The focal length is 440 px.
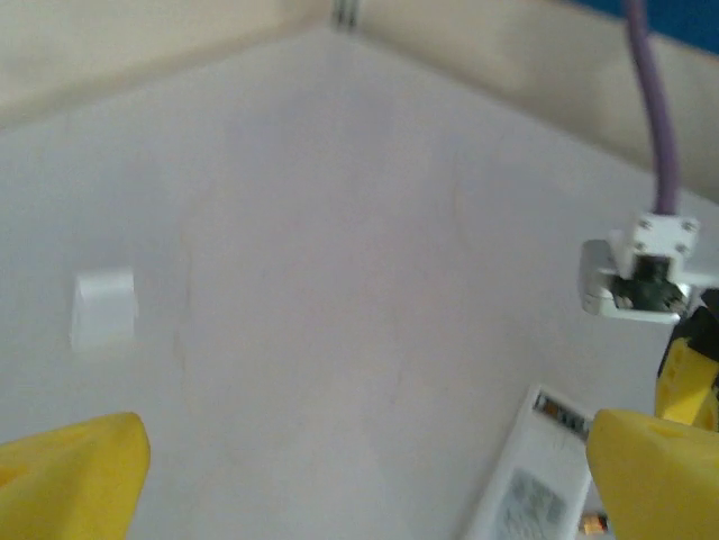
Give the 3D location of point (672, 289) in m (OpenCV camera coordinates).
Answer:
(0.126, 0.008, 0.176)

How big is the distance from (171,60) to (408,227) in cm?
40.5

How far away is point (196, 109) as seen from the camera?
0.521 m

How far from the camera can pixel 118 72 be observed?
1.752 feet

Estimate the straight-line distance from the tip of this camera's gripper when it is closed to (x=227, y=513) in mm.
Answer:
206

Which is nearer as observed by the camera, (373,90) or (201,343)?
(201,343)

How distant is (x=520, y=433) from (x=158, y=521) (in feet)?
0.744

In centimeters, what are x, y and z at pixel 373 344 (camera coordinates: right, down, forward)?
(1.0, 5.8, 34.0)

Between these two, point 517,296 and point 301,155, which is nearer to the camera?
point 517,296

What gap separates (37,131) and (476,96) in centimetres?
54.9

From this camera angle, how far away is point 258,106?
0.542 meters

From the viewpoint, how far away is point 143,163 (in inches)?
17.48

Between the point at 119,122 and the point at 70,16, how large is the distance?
0.115 metres

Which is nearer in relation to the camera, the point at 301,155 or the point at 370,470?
the point at 370,470

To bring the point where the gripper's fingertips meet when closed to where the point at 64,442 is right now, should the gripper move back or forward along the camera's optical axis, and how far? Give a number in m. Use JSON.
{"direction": "back", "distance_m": 0.017}

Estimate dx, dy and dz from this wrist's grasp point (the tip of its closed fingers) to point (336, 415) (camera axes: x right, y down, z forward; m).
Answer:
(-0.018, 0.064, 0.205)

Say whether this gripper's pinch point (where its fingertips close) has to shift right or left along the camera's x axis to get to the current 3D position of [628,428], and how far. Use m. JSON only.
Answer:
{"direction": "right", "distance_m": 0.048}

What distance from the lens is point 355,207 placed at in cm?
44.2

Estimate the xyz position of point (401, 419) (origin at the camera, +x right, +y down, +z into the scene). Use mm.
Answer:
(29, 103, 303)

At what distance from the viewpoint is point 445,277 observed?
395 mm

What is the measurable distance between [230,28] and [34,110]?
0.281m

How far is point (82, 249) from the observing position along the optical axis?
364 mm

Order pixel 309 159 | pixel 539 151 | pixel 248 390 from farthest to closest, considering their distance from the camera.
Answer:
pixel 539 151
pixel 309 159
pixel 248 390

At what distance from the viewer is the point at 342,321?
1.150 feet

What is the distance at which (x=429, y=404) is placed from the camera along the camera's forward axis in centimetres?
31.3

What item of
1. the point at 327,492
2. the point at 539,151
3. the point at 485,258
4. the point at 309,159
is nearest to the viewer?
the point at 327,492

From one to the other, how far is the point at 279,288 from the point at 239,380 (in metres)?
0.086
